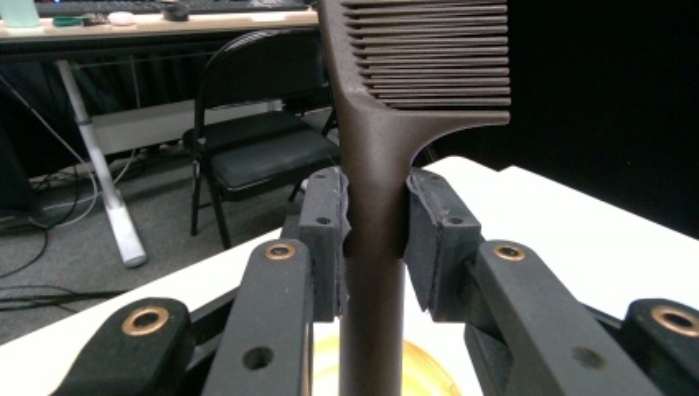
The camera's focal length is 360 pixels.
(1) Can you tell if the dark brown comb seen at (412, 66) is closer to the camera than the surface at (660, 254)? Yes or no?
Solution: Yes
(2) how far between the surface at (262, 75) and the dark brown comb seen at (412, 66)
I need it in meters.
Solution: Around 0.787 m.
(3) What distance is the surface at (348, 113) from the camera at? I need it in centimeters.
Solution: It's about 9.9 cm away.
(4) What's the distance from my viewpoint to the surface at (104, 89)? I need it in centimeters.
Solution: I'd say 146.7 cm.
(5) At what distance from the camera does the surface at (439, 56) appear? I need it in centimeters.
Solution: The depth is 9.8 cm.
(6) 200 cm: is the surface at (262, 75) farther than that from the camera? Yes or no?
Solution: No
